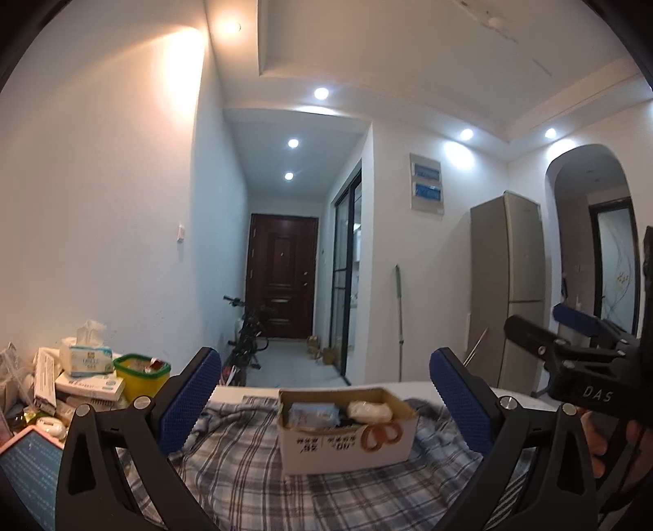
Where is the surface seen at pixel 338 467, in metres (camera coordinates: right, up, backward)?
(0.019, -0.289, -0.299)

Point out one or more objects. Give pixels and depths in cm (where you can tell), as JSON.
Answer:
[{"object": "tissue pack", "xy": [87, 353]}, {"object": "white cardboard box", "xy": [346, 433], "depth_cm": 30.5}, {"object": "pale wrapped packet", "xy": [369, 411], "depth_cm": 38.7}, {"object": "blue plaid cloth", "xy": [253, 482], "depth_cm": 25.9}]

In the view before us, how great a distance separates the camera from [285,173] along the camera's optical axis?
3.151 m

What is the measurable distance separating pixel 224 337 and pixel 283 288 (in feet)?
5.967

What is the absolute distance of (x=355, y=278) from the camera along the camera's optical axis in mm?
2710

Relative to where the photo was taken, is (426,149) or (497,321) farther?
(426,149)

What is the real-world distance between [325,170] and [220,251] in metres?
1.643

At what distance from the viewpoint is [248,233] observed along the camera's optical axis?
417.7cm

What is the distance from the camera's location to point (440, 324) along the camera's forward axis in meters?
1.834

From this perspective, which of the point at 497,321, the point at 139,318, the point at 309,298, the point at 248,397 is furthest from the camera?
the point at 309,298

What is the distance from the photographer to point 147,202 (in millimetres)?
858

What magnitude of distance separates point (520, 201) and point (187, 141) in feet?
7.699

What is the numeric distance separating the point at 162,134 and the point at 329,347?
3038 mm

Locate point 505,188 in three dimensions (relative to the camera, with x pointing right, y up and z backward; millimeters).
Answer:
(1908, 925, -2059)

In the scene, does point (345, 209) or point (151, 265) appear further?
point (345, 209)

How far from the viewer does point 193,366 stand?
0.290ft

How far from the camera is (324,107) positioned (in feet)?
5.710

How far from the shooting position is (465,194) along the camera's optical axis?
1934 millimetres
